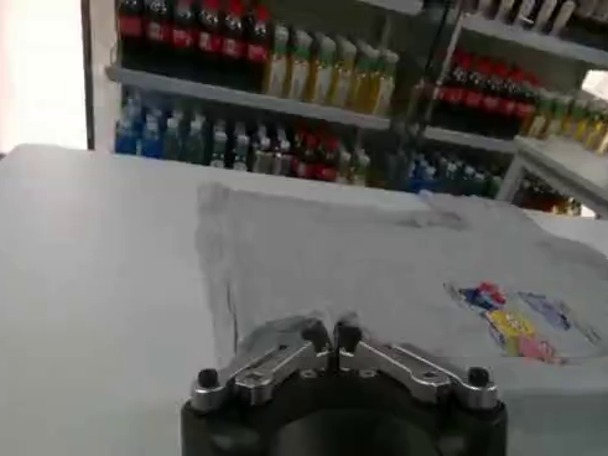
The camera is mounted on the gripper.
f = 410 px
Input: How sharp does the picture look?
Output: Somewhat blurry and soft.
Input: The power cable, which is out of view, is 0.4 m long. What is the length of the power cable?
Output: The power cable is 0.4 m long.
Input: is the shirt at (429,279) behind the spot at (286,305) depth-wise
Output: Yes.
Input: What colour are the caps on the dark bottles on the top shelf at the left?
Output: The caps on those bottles are red.
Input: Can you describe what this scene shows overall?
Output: A black gripper with metal linkages is at the bottom of the view, facing a pale cloth item laid on a white surface. The cloth has a colourful printed design on it. Behind it are shelves lined with many bottles.
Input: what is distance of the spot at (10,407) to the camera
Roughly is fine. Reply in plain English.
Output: About 235 mm.
